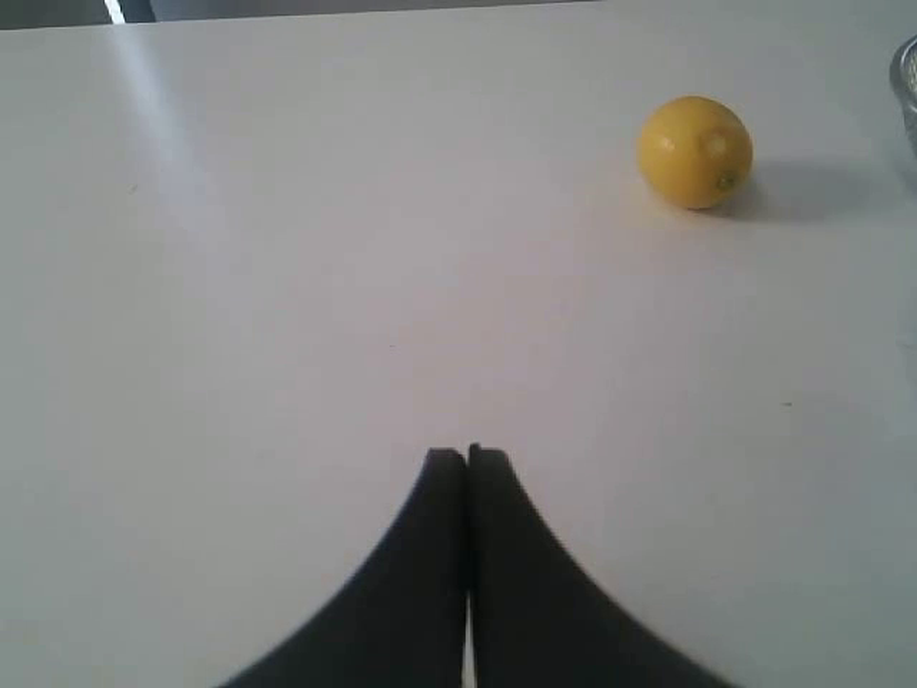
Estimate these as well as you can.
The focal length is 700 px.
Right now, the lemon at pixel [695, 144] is 30.7 centimetres from the gripper tips.
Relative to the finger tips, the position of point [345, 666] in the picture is lower.
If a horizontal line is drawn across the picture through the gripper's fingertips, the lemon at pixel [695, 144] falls above it.
